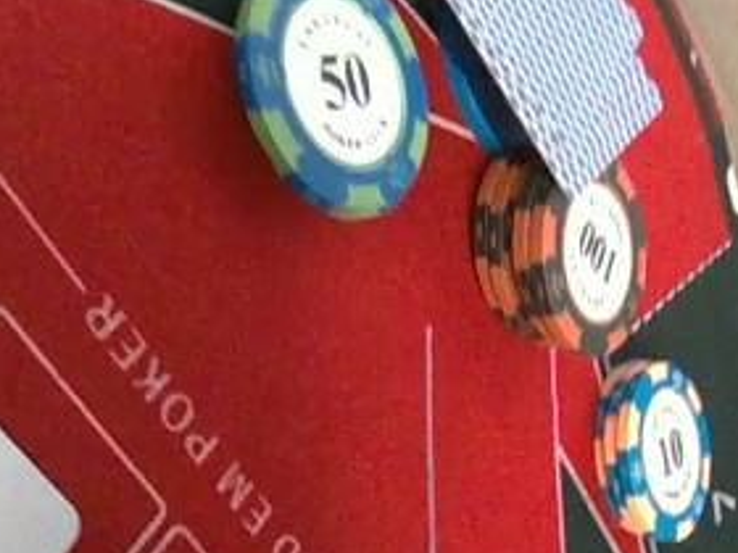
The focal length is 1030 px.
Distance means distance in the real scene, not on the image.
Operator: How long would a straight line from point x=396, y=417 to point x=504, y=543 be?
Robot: 3.8cm
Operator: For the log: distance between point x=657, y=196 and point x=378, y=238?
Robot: 11.3cm
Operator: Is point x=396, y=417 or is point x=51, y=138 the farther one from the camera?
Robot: Point x=396, y=417
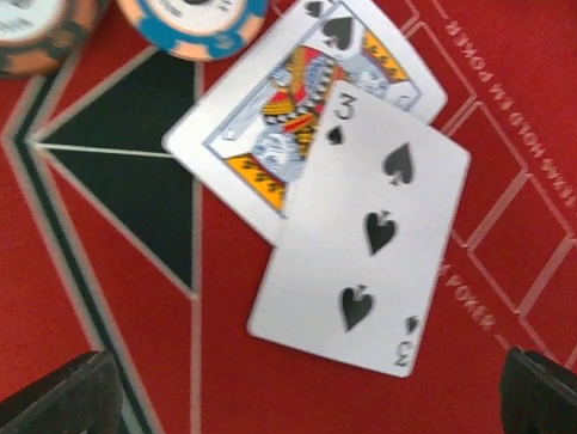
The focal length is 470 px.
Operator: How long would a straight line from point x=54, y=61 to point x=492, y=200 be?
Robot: 15.3cm
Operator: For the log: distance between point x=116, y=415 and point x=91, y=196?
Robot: 5.7cm
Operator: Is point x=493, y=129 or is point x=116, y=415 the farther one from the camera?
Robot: Point x=493, y=129
